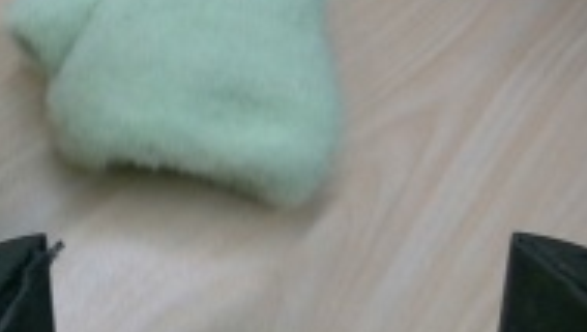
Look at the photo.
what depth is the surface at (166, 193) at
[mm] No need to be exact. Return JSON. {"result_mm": 163}
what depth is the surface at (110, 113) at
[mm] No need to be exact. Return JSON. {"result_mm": 147}
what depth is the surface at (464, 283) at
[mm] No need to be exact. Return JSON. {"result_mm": 171}
